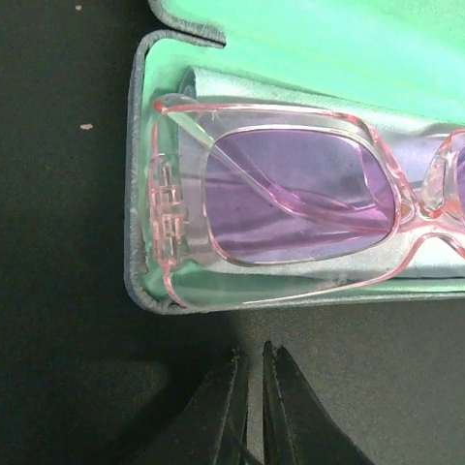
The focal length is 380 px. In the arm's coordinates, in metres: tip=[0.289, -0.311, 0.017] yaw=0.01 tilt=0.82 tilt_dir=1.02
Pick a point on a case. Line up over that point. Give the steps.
Case: at (360, 58)
Going straight down, the gripper lands at: (242, 363)
Offset right in the image ≈ 0.026 m
Offset up in the image ≈ 0.088 m
Image right, in the arm's axes = (cos(yaw), sin(yaw)) = (cos(0.01), sin(0.01)) = (1.000, 0.010)
Image up, in the arm's axes = (-sin(yaw), cos(yaw)) = (-0.010, 1.000)
Move = offset right × image right + offset up × image up = 0.026 × (1.000, 0.010) + 0.088 × (-0.010, 1.000) = (0.025, 0.088) m
Target = tip + move = (0.289, -0.311) + (0.025, 0.088) = (0.314, -0.223) m
Distance to move = √(0.025² + 0.088²) = 0.091 m
Lined up before the move (within 0.02 m)? 0.091 ≥ 0.02, so no
